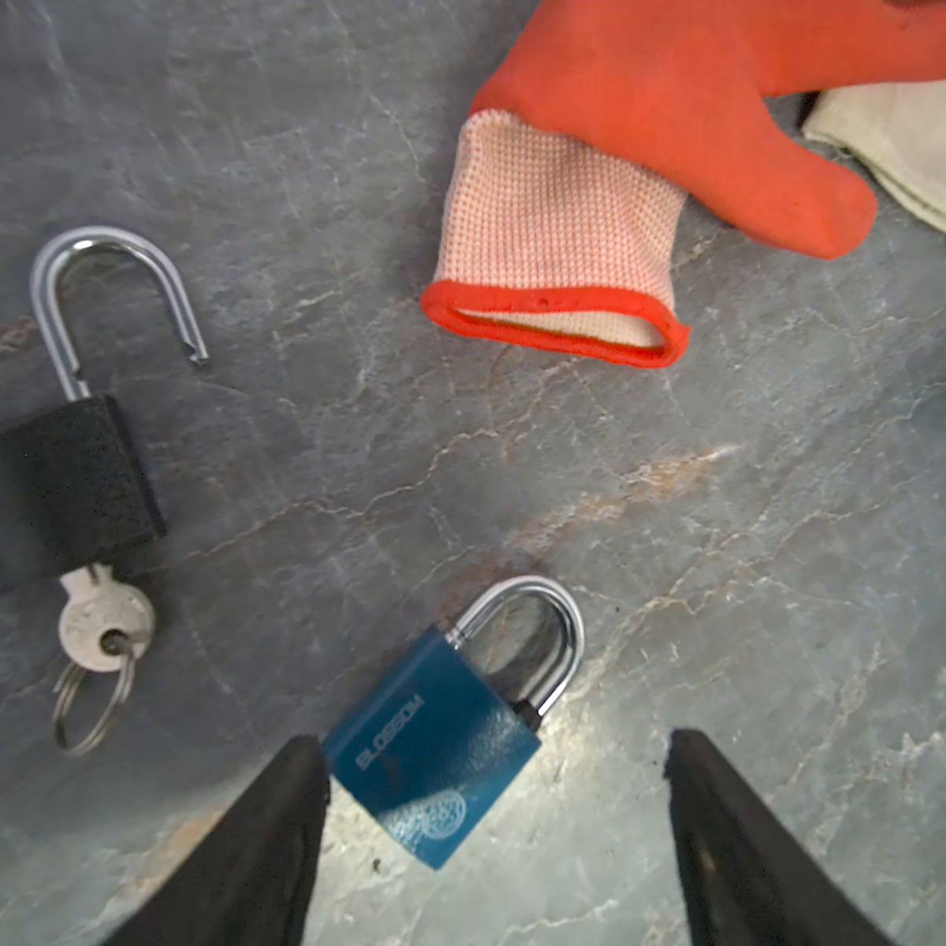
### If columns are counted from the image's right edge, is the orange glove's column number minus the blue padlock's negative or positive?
Negative

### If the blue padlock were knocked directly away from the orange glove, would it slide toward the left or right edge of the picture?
Left

